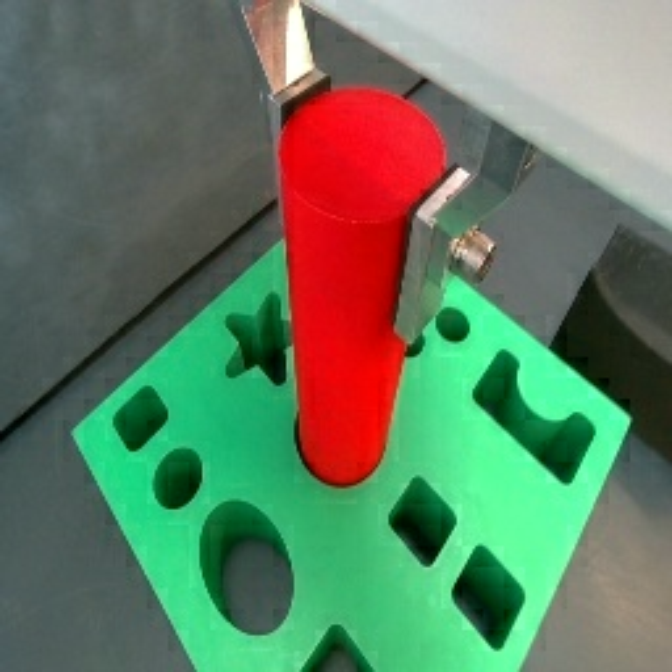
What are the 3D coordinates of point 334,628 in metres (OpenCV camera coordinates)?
(0.003, 0.103, 0.194)

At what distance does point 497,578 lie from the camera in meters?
0.208

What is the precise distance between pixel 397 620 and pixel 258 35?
187 millimetres

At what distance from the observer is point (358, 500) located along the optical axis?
0.707 feet

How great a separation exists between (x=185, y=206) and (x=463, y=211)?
28.9cm

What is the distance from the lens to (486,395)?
278mm

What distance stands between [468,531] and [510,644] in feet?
0.131

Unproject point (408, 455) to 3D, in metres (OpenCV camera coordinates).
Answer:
(0.044, 0.048, 0.226)

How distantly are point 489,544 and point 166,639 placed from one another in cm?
18.1

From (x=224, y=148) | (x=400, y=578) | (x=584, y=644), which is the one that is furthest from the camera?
(x=224, y=148)

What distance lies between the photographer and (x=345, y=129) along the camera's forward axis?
0.126m

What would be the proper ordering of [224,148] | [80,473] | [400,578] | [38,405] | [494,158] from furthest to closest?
[224,148] > [38,405] > [80,473] > [400,578] > [494,158]

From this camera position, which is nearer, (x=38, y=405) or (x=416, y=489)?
(x=416, y=489)

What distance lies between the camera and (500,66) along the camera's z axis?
6.8 centimetres

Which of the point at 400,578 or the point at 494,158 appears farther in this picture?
the point at 400,578

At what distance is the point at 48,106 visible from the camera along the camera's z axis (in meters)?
0.292

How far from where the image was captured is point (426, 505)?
0.755 feet

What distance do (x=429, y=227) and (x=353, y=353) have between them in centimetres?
4.8

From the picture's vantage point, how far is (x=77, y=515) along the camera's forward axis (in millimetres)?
263

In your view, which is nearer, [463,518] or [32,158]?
[463,518]

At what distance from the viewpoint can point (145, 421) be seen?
10.29 inches

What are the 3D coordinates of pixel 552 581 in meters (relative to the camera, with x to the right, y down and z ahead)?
(0.108, 0.088, 0.196)

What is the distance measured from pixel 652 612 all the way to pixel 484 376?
0.135m
